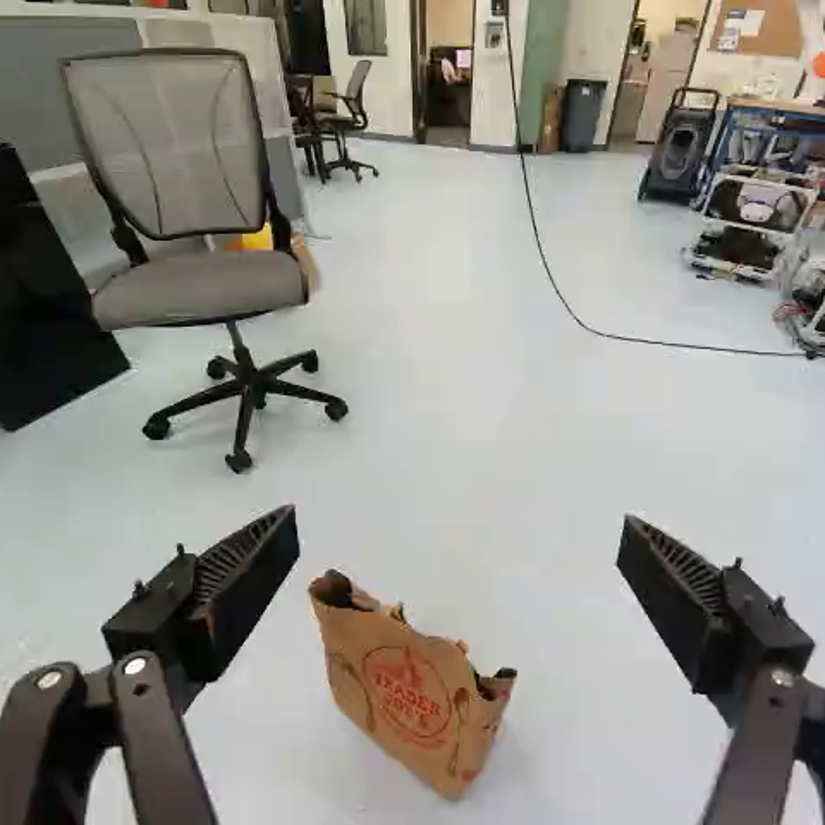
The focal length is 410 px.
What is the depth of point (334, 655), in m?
0.726
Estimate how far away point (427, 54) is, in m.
6.646
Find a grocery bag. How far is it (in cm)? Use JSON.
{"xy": [409, 695], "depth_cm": 68.8}
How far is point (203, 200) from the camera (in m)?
1.049
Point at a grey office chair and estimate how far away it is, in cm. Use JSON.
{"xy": [191, 205], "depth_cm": 104.5}
